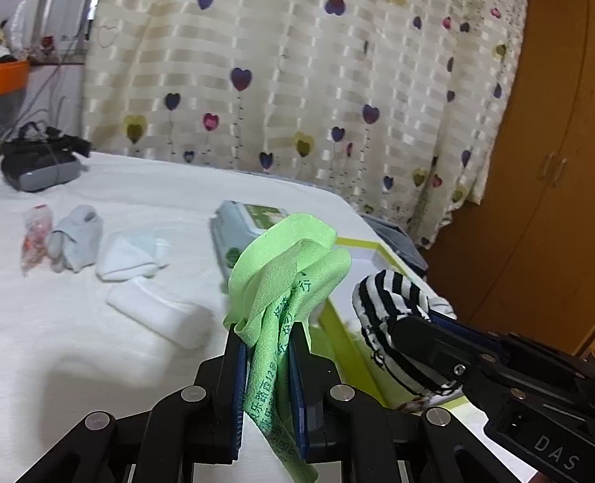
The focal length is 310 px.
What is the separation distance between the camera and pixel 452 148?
98.2cm

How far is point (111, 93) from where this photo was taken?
1.828 feet

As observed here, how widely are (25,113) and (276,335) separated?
93.4 cm

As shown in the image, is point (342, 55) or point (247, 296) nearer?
point (247, 296)

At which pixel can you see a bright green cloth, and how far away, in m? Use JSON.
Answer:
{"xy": [290, 272], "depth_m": 0.118}

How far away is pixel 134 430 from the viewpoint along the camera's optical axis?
0.202 feet

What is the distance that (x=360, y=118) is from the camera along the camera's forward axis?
0.935m

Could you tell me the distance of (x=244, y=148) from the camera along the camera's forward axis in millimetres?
831

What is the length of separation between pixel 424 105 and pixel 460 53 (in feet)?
0.855

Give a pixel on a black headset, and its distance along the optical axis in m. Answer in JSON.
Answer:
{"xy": [40, 159], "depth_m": 0.353}

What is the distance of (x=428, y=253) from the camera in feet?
4.004

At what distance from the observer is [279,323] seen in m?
0.110

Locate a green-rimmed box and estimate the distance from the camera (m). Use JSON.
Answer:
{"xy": [341, 338], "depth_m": 0.293}

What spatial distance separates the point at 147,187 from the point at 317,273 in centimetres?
45.2

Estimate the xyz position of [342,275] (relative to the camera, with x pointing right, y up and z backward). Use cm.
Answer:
(2.0, -1.5, -13.6)

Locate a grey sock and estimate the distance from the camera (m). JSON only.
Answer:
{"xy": [78, 236], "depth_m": 0.263}

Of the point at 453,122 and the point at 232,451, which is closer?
the point at 232,451

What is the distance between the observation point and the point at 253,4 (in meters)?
0.624

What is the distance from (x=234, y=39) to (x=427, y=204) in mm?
862

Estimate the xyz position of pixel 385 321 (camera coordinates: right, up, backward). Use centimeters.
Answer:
(4.3, -3.8, -14.6)

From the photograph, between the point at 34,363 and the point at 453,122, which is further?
the point at 453,122

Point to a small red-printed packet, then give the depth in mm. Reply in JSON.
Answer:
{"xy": [34, 236], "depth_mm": 235}
